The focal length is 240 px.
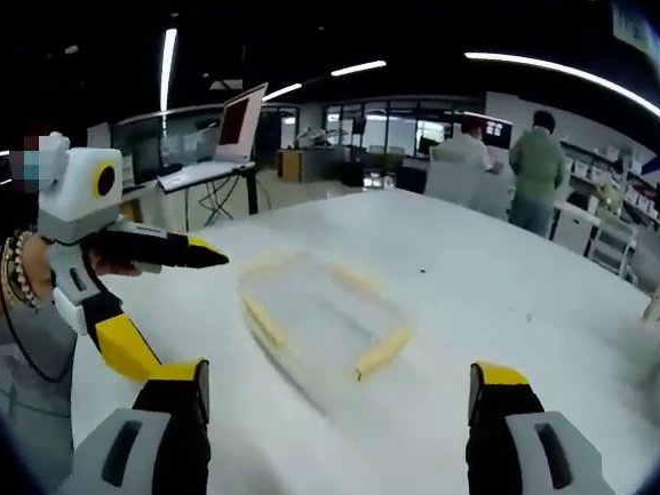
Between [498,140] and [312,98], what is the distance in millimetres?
5008

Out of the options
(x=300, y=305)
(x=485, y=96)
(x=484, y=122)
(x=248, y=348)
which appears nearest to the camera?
(x=248, y=348)

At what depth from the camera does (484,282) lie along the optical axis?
0.379m

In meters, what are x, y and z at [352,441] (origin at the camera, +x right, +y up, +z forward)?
(0.019, -0.164, 0.156)

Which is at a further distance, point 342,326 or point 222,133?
point 222,133

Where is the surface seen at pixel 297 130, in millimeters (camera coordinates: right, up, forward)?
(-850, 3088, 5843)

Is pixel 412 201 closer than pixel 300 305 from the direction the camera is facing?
No

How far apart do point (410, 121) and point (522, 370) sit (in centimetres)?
593.3

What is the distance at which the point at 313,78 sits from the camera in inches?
192.72

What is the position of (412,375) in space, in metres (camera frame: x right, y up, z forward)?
(0.087, -0.135, 0.220)

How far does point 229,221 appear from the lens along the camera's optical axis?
2.135 feet

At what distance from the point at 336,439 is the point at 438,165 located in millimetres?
1346

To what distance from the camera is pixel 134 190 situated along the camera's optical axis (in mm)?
1417

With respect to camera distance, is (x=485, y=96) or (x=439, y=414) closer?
(x=439, y=414)

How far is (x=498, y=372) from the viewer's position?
0.077m

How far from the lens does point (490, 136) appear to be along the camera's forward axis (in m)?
2.362

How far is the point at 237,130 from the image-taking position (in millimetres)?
697

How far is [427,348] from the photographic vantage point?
0.833 ft

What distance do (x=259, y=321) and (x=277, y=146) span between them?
628.6 centimetres

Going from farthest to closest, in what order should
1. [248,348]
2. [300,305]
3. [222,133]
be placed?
1. [222,133]
2. [300,305]
3. [248,348]

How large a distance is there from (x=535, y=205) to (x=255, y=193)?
2.223 meters

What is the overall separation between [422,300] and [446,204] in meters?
0.705

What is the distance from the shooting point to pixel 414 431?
0.160 metres
